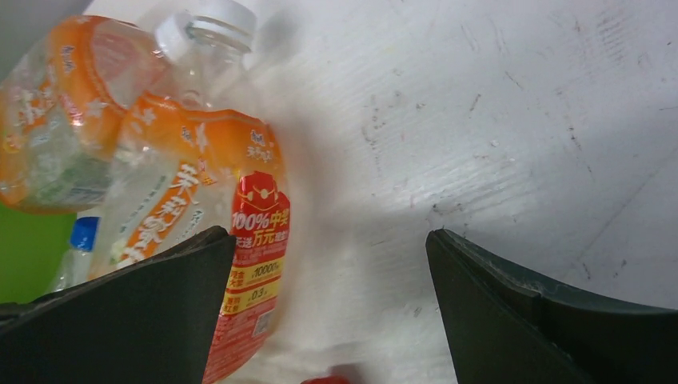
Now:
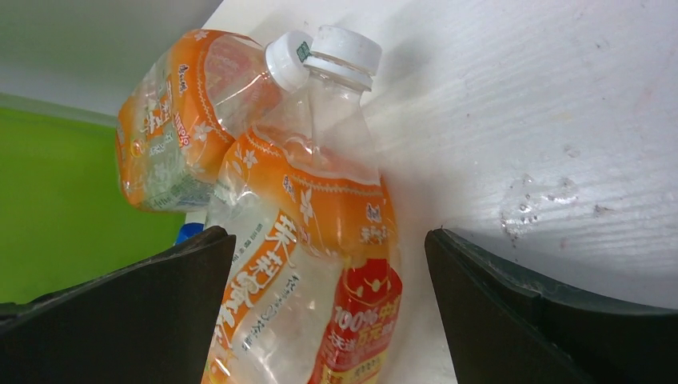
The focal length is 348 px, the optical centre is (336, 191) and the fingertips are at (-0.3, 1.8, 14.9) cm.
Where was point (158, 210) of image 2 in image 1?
[47, 204]
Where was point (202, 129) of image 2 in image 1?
[96, 105]
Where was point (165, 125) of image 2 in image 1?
[48, 112]
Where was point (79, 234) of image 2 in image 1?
out of view
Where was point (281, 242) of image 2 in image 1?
[184, 186]
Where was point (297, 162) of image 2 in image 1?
[191, 107]
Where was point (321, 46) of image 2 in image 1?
[203, 11]
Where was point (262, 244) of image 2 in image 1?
[166, 192]
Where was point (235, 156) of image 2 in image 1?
[134, 117]
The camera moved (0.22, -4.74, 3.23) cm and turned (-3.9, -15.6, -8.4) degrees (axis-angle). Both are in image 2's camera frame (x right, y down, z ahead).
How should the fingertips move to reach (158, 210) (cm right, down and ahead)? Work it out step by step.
Match in image 1: (47, 204)
Lens distortion: small
Corrected for the turn = (47, 204) rotated by (3.9, 15.6, 8.4) degrees = (182, 150)
Shift in y = 150 − 210 = -60 px
Pixels from centre = 150 − 191 = -41 px
Depth = (focal length × move down − pixels from centre × move ahead) ÷ shift = (348 × (-4.74) − (-41) × 3.23) ÷ (-60) = (-1649.52 − (-132.43)) ÷ (-60) = -1517.09 ÷ (-60) = 25.3 cm
Right of the camera = (x − centre x) × depth ÷ focal length = (158 − 336) × 25.3 ÷ 348 = -12.9 cm
Down from the camera = (y − centre y) × depth ÷ focal length = (210 − 191) × 25.3 ÷ 348 = 1.4 cm
Offset = (right, down, depth) − fingertips = (-12.9, 1.4, 25.3) − (-0.3, 1.8, 14.9) = (-12.6, -0.4, 10.4) cm
Between the fingers? no
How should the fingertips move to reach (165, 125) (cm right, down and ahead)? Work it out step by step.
Match in image 1: (48, 112)
Lens distortion: small
Corrected for the turn = (48, 112) rotated by (3.9, 15.6, 8.4) degrees = (190, 71)
Shift in y = 71 − 125 = -54 px
Pixels from centre = 71 − 191 = -120 px
Depth = (focal length × move down − pixels from centre × move ahead) ÷ shift = (348 × (-4.74) − (-120) × 3.23) ÷ (-54) = (-1649.52 − (-387.6)) ÷ (-54) = -1261.92 ÷ (-54) = 23.4 cm
Right of the camera ≈ -11.6 cm
Down from the camera ≈ -4.5 cm
Offset = (right, down, depth) − fingertips = (-11.6, -4.5, 23.4) − (-0.3, 1.8, 14.9) = (-11.3, -6.3, 8.5) cm
Between the fingers? no
